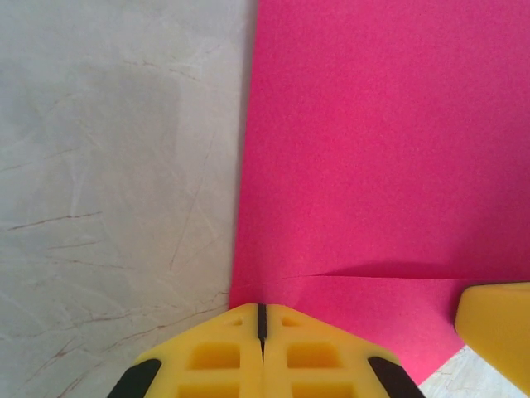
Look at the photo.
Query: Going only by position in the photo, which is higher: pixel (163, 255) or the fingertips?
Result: pixel (163, 255)
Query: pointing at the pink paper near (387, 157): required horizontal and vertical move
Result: right 37 mm; up 41 mm
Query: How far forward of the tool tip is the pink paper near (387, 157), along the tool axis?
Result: 25 mm
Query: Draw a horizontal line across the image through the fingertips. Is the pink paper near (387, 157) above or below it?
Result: above
